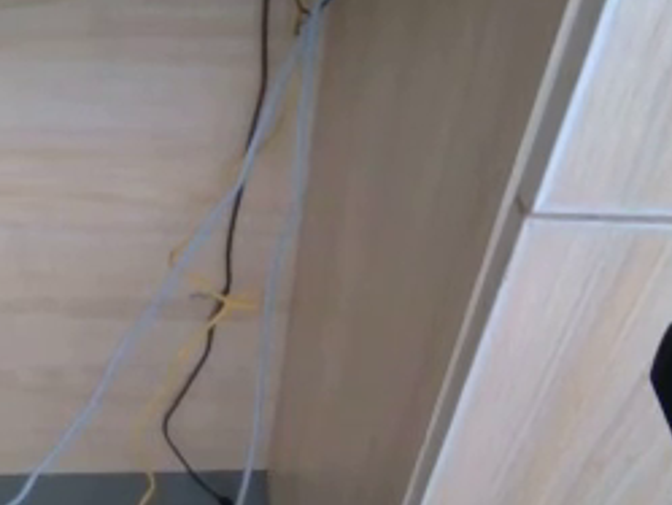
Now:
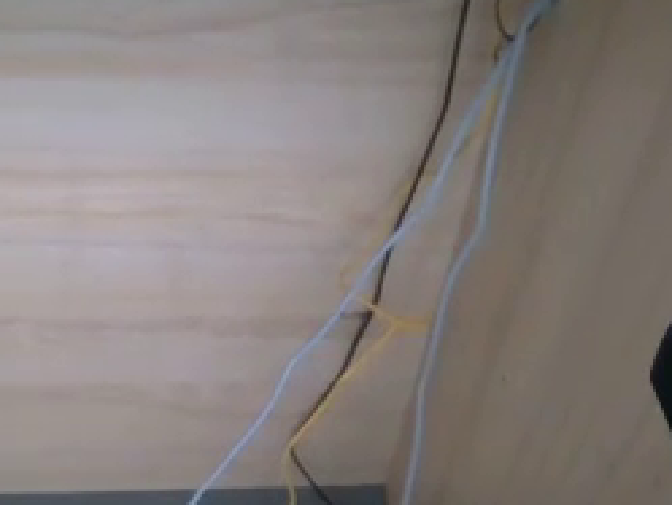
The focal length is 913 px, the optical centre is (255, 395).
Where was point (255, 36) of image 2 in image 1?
[63, 12]
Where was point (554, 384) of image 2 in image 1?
[347, 360]
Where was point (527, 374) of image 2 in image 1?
[333, 351]
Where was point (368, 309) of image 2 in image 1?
[220, 291]
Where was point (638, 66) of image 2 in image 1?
[388, 35]
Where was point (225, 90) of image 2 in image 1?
[41, 67]
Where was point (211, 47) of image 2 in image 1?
[21, 23]
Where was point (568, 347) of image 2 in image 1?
[352, 321]
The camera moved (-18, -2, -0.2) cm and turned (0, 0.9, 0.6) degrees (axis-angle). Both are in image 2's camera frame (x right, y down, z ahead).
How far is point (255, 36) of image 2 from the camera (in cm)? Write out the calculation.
Same point in image 1: (63, 12)
Lens distortion: small
Without the rotation = (63, 12) rotated by (0, -0.9, -0.6) degrees = (44, 13)
Shift in x = 44 - 255 = -211 px
Pixels from centre = 44 - 255 = -211 px
Depth = (focal length * move right - pixels from centre * move ahead) / shift = (913 * (-18) - (-211) * (-0.2)) / (-211) = (-16434 - 42.2) / (-211) = -16476.2 / (-211) = 78.1 cm
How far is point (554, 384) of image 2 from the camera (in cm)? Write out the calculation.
Same point in image 1: (347, 360)
Lens distortion: small
Without the rotation = (347, 360) rotated by (0, -0.9, -0.6) degrees = (332, 359)
Shift in x = 332 - 554 = -222 px
Pixels from centre = 332 - 255 = 77 px
Depth = (focal length * move right - pixels from centre * move ahead) / shift = (913 * (-18) - 77 * (-0.2)) / (-222) = (-16434 - (-15.4)) / (-222) = -16418.6 / (-222) = 74.0 cm
